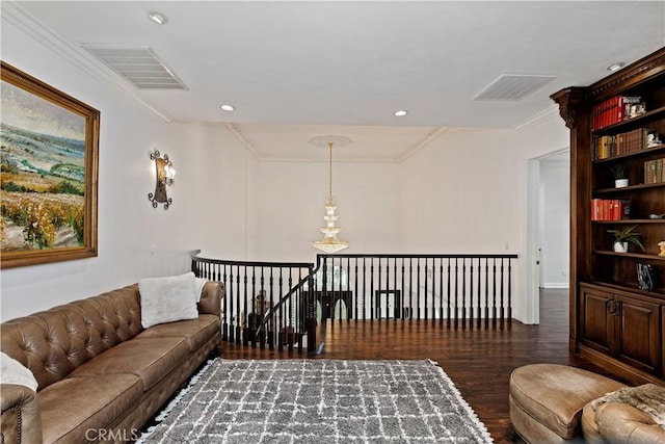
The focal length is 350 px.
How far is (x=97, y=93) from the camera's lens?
3227mm

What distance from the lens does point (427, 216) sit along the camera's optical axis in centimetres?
809

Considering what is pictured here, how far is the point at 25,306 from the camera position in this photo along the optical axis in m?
2.46

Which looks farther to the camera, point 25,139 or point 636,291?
point 636,291

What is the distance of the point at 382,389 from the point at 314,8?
301 cm

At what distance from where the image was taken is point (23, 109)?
240 cm

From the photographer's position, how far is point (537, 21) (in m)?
2.44

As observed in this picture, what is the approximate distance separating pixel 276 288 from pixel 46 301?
692 cm

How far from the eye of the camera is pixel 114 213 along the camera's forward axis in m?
3.51

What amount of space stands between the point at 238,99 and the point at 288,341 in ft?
9.39

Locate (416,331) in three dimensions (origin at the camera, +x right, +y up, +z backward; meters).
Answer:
(1.15, -1.50, -4.79)

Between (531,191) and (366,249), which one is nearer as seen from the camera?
(531,191)

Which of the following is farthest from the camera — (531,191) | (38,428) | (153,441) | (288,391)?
(531,191)

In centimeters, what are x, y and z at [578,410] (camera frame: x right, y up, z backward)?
(139, -106, -197)

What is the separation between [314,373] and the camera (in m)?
3.36

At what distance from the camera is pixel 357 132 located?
23.4 ft

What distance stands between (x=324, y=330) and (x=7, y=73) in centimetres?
407

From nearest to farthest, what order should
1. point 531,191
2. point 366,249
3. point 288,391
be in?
point 288,391 → point 531,191 → point 366,249

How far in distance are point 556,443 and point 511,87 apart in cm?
314

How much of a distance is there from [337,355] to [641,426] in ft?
9.04

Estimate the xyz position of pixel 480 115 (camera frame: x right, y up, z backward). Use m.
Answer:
(1.93, 1.38, -4.56)

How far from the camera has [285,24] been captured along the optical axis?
248cm

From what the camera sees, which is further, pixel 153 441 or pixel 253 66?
pixel 253 66
